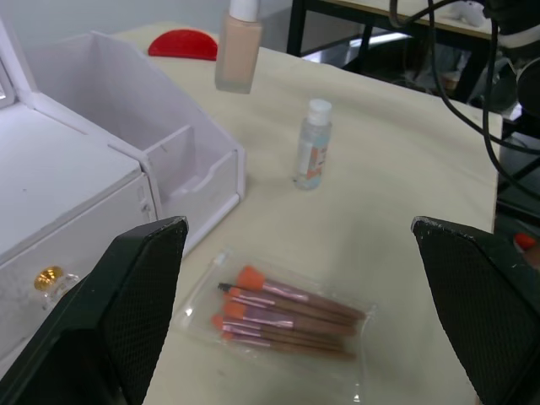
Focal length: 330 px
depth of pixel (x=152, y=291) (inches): 2.9
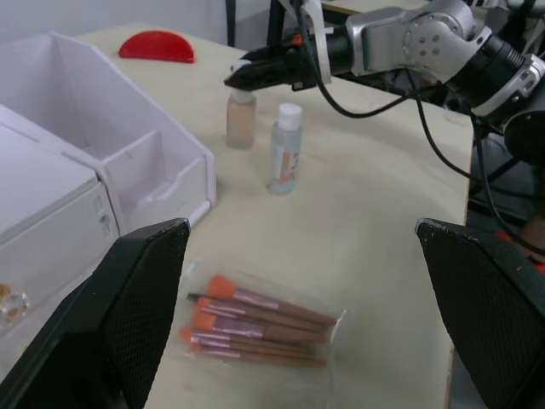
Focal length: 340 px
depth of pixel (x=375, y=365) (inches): 9.6
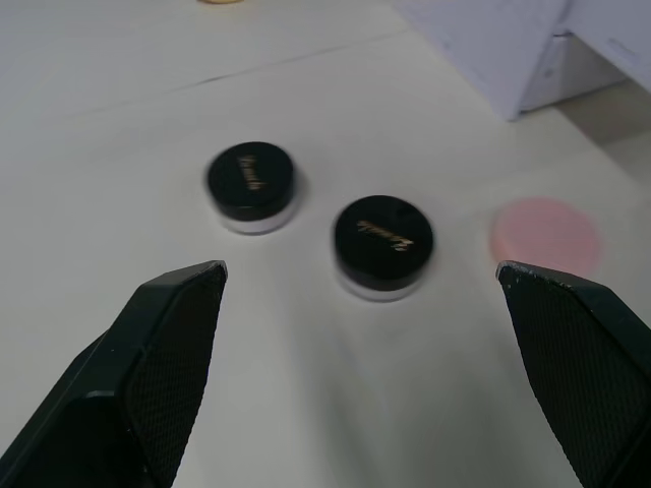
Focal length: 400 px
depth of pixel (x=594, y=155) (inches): 9.9
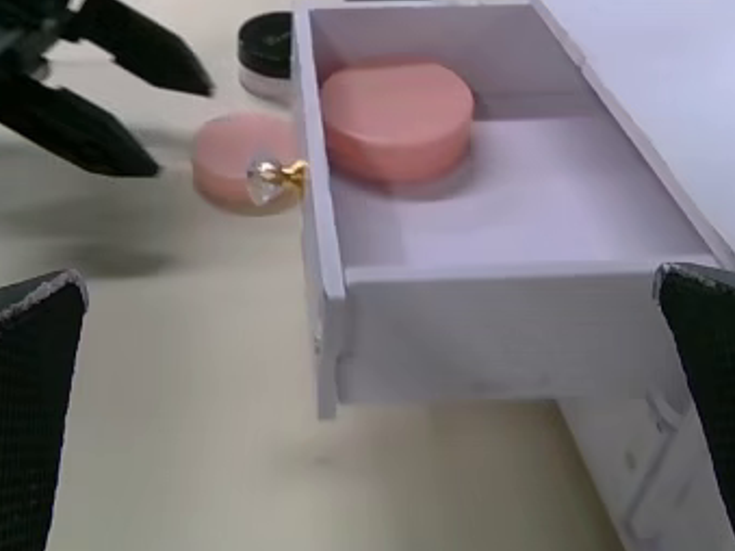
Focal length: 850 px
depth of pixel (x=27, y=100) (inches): 12.5
